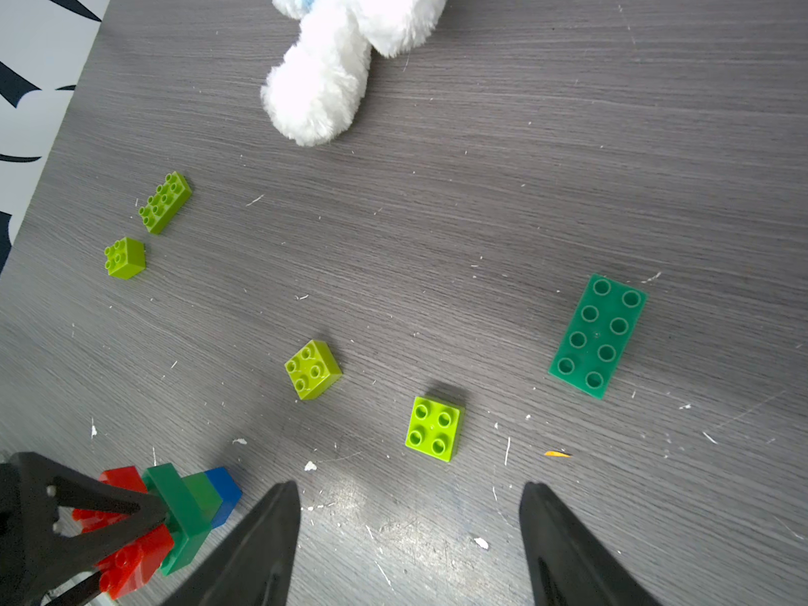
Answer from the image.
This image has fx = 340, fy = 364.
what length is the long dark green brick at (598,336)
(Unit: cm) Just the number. 6.4
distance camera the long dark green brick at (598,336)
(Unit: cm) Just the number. 20.0
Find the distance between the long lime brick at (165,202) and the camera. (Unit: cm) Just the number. 38.5
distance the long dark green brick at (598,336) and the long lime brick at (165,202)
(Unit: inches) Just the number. 17.8
